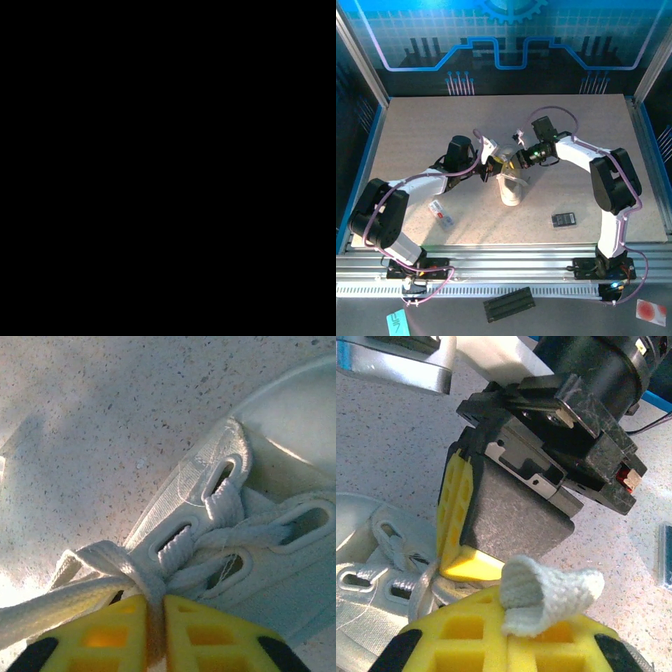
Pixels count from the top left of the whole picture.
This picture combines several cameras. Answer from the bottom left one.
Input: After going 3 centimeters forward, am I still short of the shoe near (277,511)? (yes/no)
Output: No
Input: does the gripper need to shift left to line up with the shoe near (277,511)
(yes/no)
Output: No
